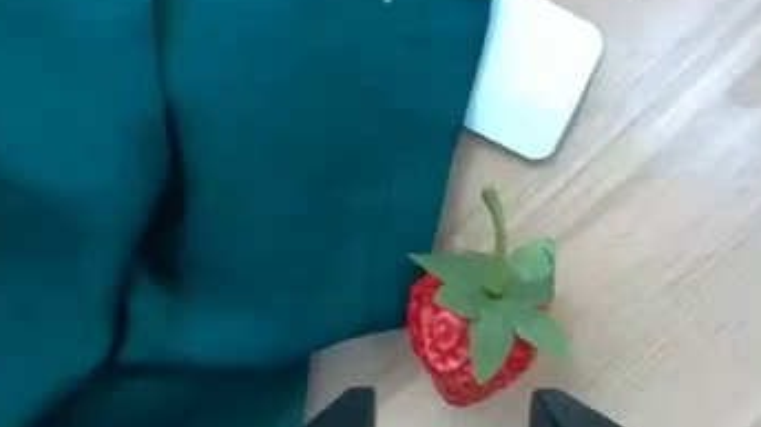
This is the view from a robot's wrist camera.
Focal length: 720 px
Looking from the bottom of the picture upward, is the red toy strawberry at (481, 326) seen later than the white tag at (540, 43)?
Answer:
no
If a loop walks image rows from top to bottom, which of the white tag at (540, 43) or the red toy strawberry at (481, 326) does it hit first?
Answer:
the white tag
